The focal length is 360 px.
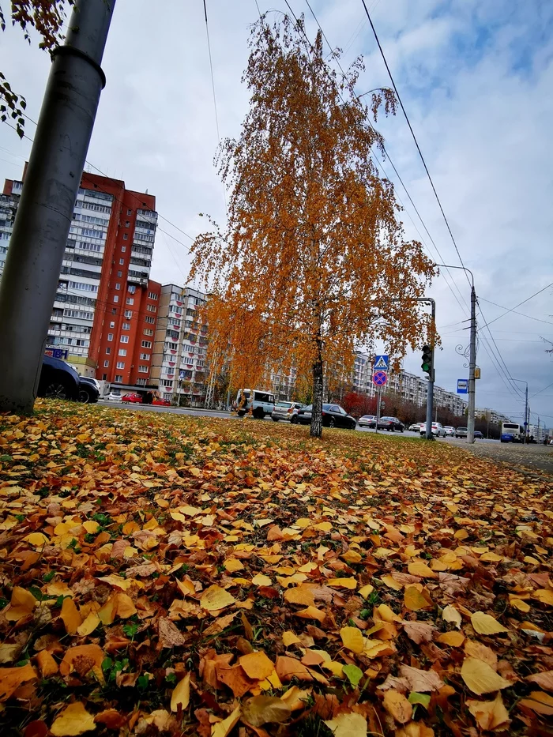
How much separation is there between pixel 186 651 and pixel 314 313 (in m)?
7.47

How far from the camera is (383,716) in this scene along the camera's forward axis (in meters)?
1.04

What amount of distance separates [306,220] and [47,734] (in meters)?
8.64

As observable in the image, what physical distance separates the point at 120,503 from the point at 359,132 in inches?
376

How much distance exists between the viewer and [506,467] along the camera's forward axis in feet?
24.4

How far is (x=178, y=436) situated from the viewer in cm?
531

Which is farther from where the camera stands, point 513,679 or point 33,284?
point 33,284

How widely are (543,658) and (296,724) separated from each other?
97 centimetres

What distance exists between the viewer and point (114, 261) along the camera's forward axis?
60.7 m

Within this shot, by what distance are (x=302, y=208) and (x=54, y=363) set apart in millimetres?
7208

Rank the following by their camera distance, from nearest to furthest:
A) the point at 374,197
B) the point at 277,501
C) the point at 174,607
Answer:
the point at 174,607
the point at 277,501
the point at 374,197

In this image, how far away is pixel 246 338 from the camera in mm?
8438

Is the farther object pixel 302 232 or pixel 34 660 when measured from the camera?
pixel 302 232

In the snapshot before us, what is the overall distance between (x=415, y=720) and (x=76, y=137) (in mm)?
6827

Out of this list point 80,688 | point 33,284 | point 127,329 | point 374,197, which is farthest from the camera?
point 127,329

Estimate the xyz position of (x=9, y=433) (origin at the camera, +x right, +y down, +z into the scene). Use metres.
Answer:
(-2.75, 0.67, 3.75)

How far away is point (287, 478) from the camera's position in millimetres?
3867

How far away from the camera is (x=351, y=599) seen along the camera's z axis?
163 cm

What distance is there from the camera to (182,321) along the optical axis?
6788 cm

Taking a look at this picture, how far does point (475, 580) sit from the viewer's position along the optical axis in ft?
6.15

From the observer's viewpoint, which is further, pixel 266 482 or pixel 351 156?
pixel 351 156

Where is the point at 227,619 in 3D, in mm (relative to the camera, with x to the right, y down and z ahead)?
(-186, 963, 1396)

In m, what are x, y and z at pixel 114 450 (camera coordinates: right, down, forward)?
(-1.71, 0.87, 3.84)
